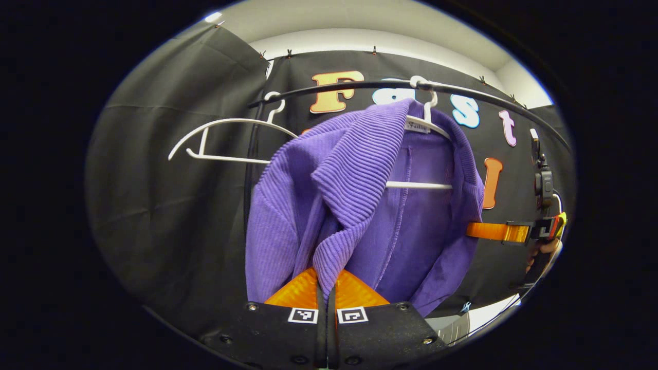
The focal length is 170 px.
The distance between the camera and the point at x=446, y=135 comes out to 18 cm.
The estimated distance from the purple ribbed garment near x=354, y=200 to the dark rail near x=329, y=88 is 26 cm.
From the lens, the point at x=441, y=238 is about 20 cm away.
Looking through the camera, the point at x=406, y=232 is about 22 cm away.
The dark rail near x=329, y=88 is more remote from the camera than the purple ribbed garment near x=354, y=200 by 14 cm.
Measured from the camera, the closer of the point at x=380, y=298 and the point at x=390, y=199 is the point at x=380, y=298.
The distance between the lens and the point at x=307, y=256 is 12 cm.
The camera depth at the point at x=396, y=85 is 20 cm.
